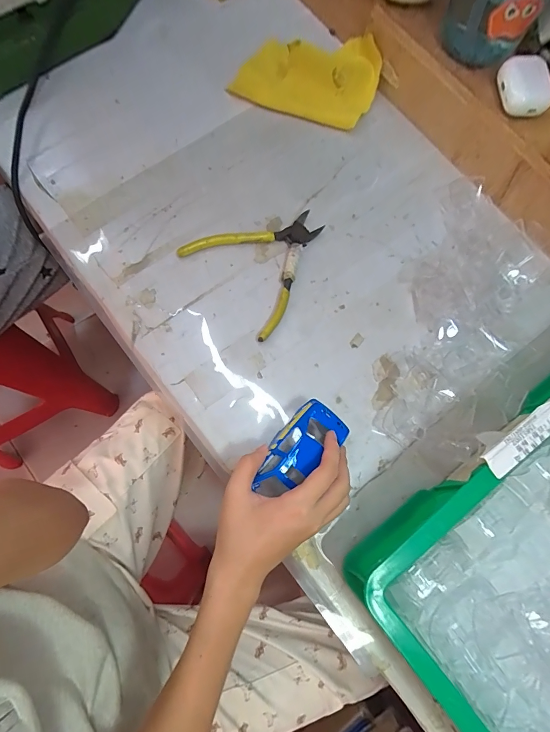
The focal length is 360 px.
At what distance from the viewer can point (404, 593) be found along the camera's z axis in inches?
11.36

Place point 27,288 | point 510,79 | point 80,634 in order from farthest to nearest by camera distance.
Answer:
point 27,288, point 510,79, point 80,634

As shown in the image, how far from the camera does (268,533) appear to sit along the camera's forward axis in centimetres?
25.8

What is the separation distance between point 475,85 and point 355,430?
0.389 metres

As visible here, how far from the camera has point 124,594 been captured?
41.7cm

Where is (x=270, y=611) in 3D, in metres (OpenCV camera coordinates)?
(-0.009, 0.375, 0.497)

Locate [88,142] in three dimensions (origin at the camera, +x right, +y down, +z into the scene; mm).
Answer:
(-213, -245, 418)

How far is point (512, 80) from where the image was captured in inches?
16.20

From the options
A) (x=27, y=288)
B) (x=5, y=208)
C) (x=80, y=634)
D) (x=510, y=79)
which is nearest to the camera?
(x=80, y=634)

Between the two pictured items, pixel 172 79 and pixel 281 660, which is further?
pixel 172 79

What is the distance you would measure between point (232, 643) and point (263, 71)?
2.007ft

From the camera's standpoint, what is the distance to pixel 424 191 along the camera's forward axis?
0.455 m

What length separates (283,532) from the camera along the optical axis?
0.258 m

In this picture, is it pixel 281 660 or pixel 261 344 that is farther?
pixel 281 660

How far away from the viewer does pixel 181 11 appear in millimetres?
527

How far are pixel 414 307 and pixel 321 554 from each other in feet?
0.887

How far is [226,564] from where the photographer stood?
0.829 ft

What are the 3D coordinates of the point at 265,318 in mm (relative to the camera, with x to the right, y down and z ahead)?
(-13, -44, 381)

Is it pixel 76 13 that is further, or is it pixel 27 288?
pixel 27 288

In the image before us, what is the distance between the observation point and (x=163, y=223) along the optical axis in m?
0.403

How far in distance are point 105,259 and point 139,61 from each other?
309 millimetres

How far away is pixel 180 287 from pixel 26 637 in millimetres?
358

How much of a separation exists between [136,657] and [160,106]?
715 mm
